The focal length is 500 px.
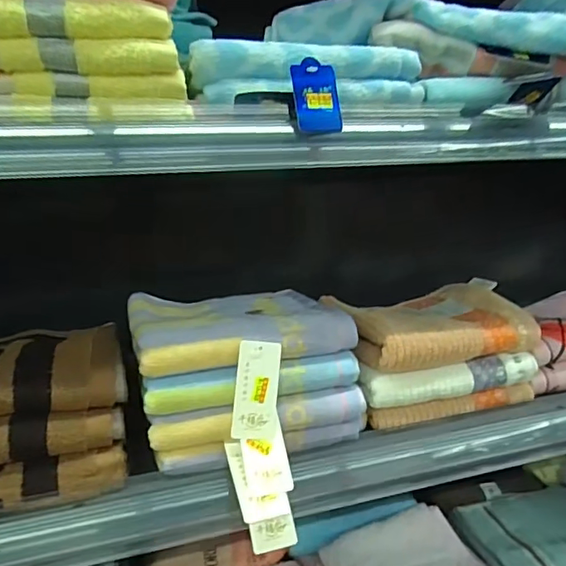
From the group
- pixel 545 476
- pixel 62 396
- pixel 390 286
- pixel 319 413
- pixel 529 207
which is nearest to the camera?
pixel 62 396

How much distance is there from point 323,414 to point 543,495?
0.483 metres

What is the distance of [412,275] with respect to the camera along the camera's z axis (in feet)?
3.450

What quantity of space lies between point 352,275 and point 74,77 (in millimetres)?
787

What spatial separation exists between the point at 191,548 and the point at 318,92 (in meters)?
0.595

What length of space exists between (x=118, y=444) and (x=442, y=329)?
31.0 cm

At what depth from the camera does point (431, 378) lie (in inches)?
19.07

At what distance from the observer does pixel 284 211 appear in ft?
3.434

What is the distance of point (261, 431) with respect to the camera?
0.414m

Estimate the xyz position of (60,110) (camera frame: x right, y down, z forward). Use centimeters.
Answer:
(-15.7, -12.1, 35.4)

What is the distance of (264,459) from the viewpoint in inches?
15.88

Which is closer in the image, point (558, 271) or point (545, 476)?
point (545, 476)

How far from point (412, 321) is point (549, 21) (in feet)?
0.941

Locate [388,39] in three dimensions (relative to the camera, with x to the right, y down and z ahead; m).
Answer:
(0.093, -0.214, 0.442)

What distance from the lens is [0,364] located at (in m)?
0.386

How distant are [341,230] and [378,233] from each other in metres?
0.076

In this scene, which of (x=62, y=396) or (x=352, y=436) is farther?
(x=352, y=436)

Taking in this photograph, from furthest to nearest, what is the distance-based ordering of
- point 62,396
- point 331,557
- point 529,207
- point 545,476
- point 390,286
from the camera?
1. point 390,286
2. point 529,207
3. point 545,476
4. point 331,557
5. point 62,396

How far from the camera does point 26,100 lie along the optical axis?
0.347m

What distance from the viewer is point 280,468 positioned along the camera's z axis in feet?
1.312

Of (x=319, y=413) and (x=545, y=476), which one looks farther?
(x=545, y=476)

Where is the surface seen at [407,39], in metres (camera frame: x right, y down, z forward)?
(0.112, -0.218, 0.450)

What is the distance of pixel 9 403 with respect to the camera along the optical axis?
0.378 metres
